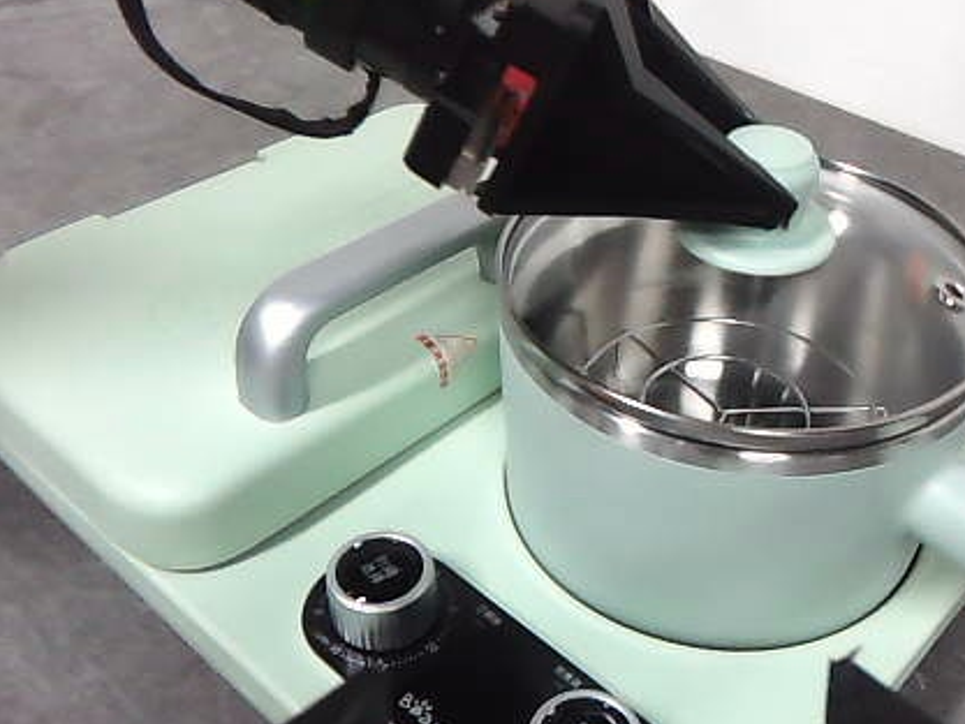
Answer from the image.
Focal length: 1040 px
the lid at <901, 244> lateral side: Right.
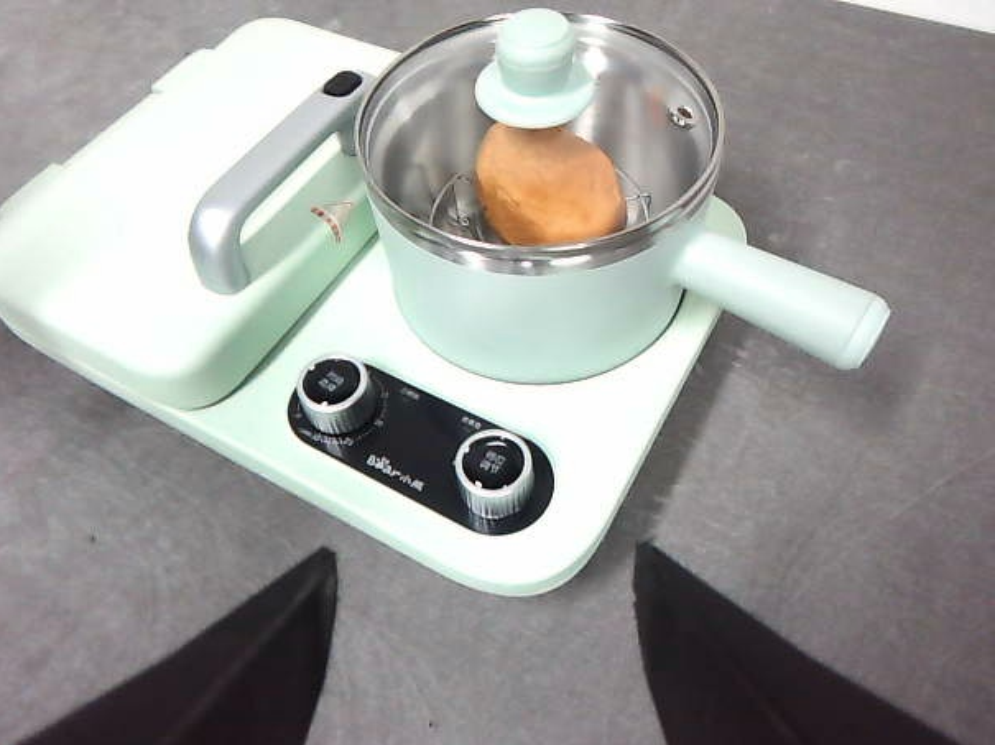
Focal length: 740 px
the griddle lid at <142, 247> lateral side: Left.
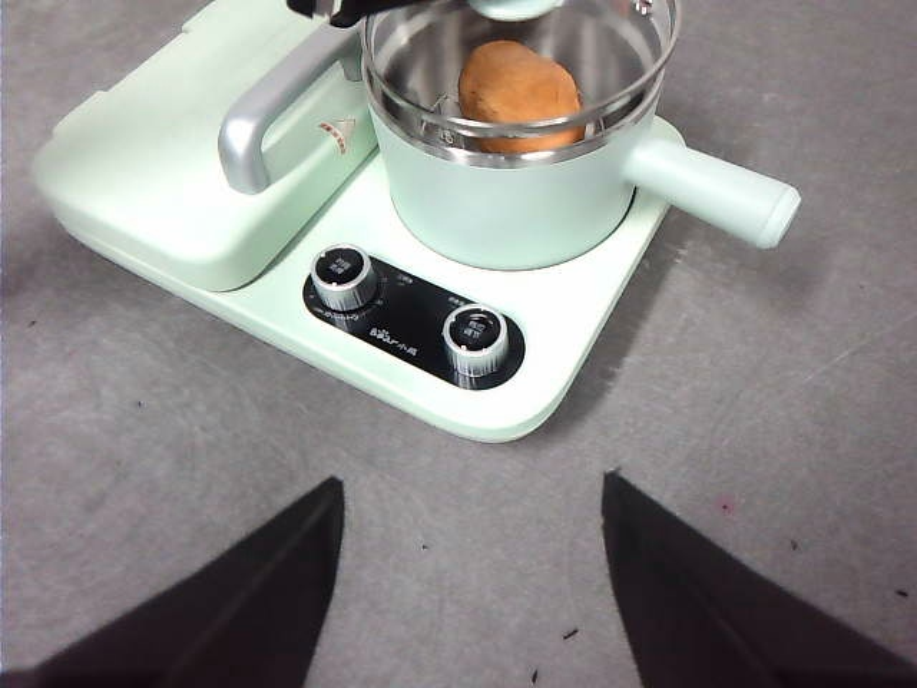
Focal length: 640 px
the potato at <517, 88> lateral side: Right.
